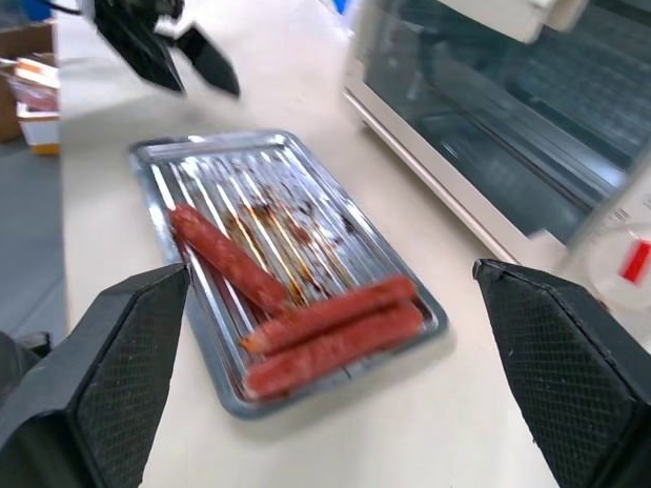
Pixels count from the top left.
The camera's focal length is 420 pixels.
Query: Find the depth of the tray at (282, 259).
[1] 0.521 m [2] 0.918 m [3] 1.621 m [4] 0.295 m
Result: 4
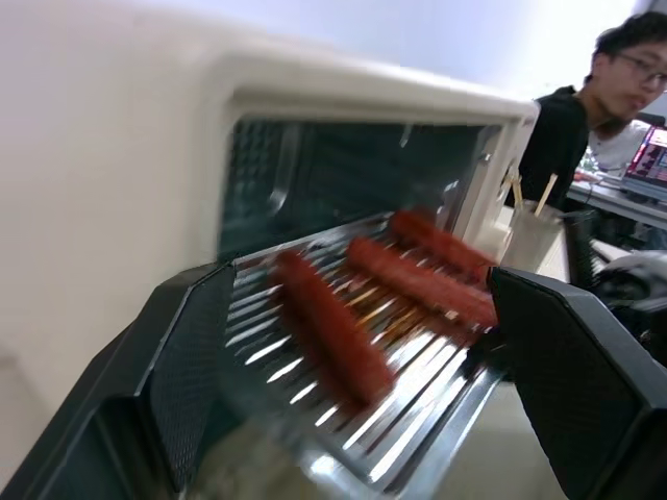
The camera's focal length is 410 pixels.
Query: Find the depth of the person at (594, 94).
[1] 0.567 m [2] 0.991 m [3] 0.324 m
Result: 2
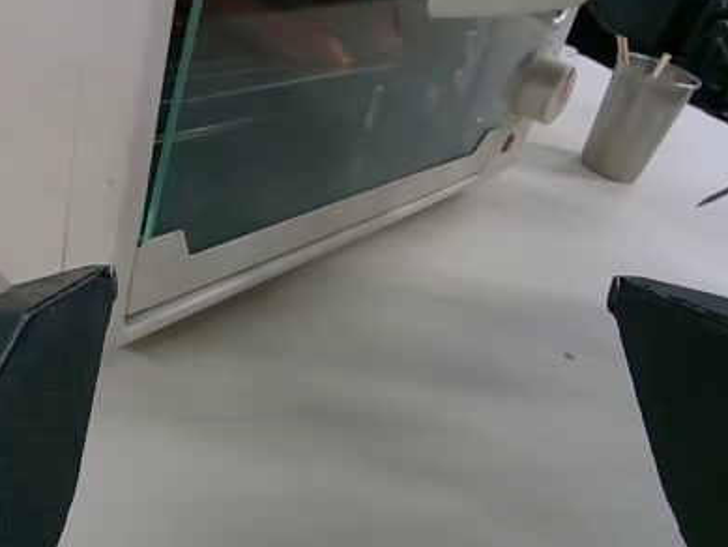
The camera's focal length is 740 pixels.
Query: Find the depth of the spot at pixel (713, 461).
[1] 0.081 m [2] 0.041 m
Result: 1
